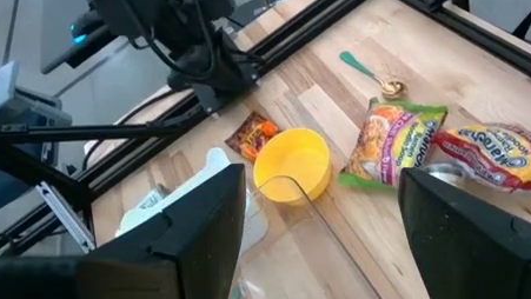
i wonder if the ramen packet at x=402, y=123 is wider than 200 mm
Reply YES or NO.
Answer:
NO
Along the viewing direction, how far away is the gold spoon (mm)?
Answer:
603 mm
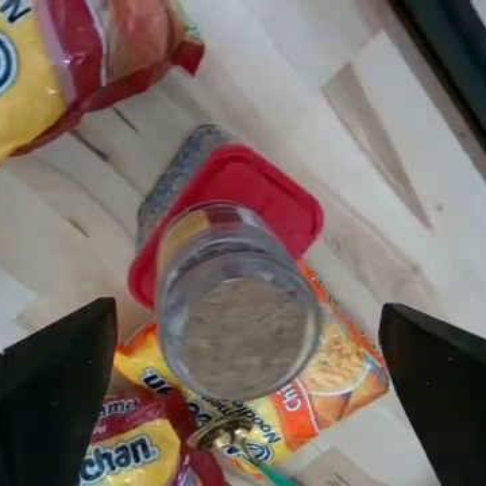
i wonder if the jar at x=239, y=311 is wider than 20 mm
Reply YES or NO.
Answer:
YES
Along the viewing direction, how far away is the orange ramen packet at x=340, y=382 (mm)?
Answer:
242 mm
